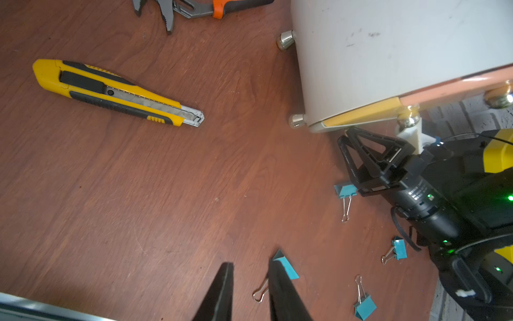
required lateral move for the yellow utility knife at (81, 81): Left.
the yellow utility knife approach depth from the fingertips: 5 inches.
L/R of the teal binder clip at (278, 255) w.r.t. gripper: Right.
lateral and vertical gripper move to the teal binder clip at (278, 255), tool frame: 2 inches right; 7 inches down.
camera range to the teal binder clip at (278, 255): 12 inches.
